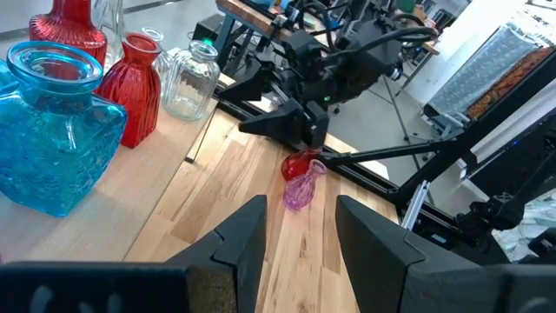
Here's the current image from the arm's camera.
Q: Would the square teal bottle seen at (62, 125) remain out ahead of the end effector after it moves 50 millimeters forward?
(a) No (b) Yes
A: (b) Yes
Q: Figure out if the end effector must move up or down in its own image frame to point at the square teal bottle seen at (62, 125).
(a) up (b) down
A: (a) up
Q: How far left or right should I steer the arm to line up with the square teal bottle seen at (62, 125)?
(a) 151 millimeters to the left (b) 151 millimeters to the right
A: (a) 151 millimeters to the left
